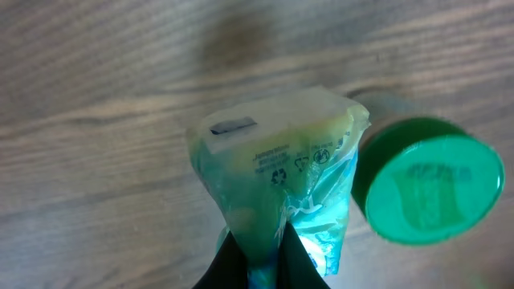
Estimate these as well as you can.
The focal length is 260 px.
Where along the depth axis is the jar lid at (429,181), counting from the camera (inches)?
4.8
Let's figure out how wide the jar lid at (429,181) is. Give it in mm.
62
